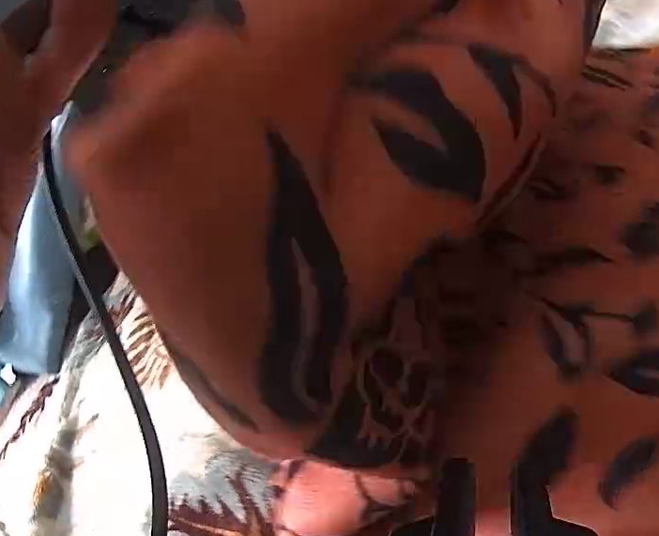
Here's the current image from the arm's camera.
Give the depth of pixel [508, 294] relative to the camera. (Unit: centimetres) I'd say 19.3 centimetres.
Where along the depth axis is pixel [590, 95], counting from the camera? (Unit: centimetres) I'd estimate 24.9 centimetres.
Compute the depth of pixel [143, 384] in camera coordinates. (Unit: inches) It's about 15.6 inches away.
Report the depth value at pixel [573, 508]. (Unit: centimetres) It's about 12.9 centimetres away.
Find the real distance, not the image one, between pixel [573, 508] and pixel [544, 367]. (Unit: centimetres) Roughly 4.8 centimetres in a straight line.
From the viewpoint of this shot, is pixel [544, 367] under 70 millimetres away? nope
